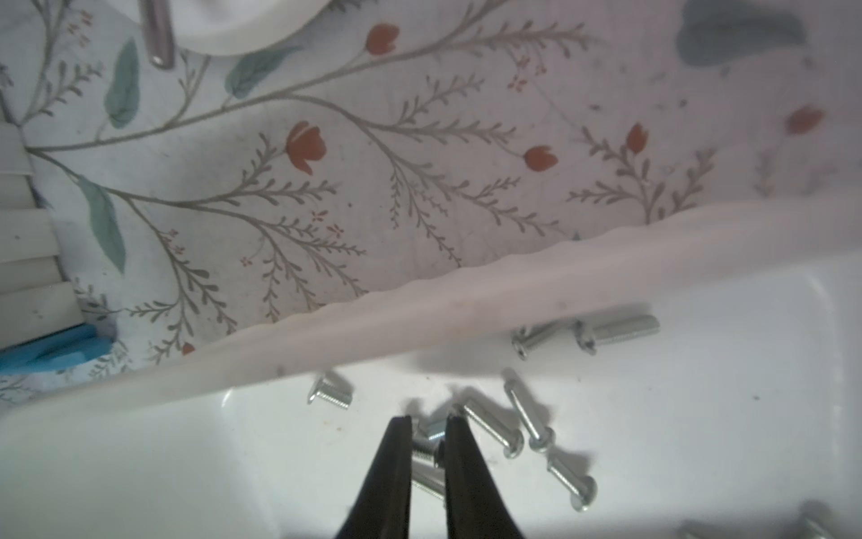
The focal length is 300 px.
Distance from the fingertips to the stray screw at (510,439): 4 cm.
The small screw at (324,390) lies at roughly 12 cm from the camera.
